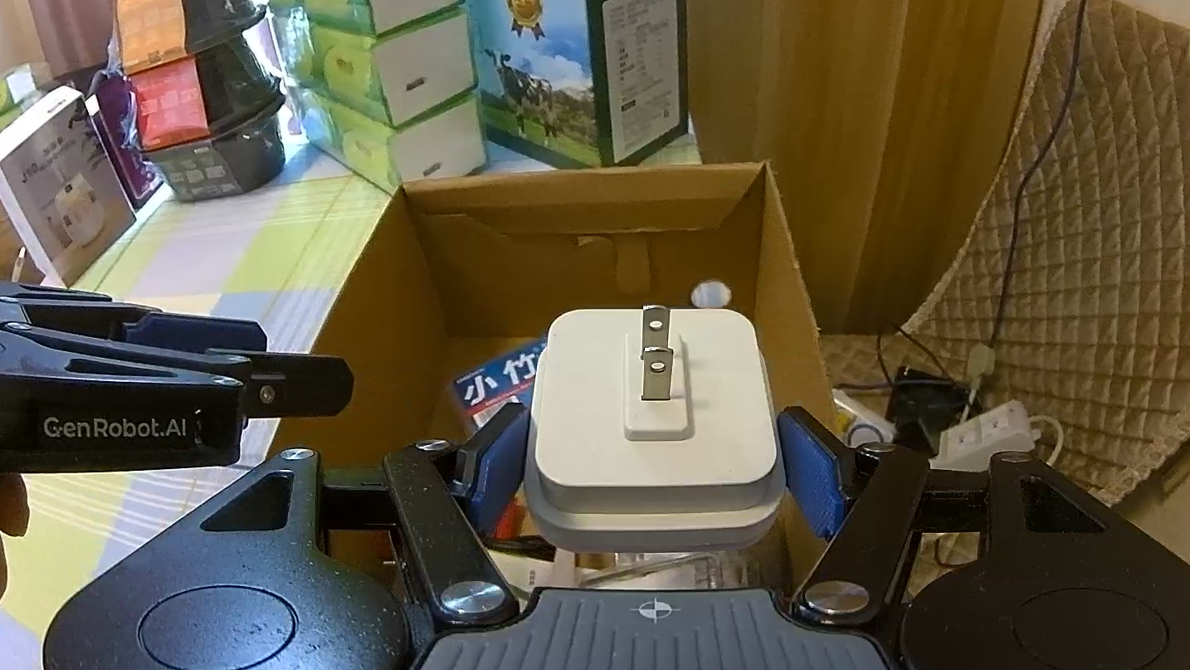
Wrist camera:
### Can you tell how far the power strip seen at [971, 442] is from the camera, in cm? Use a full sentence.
Measured from the camera, the power strip seen at [971, 442] is 59.5cm away.

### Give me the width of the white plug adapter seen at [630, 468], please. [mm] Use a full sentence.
A gripper closing on the white plug adapter seen at [630, 468] needs an opening of about 51mm.

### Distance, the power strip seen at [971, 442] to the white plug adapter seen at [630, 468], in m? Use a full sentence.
The 3D distance between the power strip seen at [971, 442] and the white plug adapter seen at [630, 468] comes to 0.611m.

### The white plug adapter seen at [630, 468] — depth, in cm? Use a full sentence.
The distance from the camera to the white plug adapter seen at [630, 468] is 11.9cm.

